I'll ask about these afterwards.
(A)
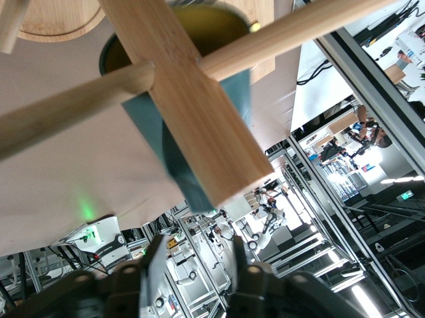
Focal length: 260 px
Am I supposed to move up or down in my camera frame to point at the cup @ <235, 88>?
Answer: up
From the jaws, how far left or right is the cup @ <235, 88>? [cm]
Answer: 1.8 centimeters right
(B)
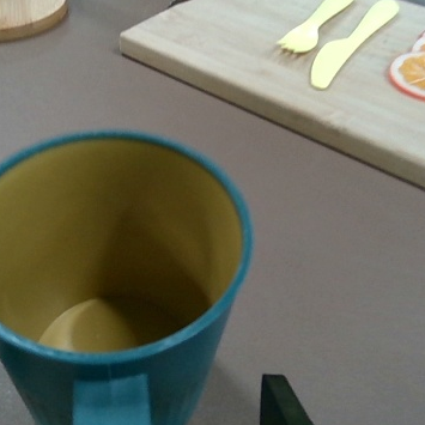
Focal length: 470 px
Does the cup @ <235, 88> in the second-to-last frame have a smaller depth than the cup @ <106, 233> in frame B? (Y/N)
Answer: Y
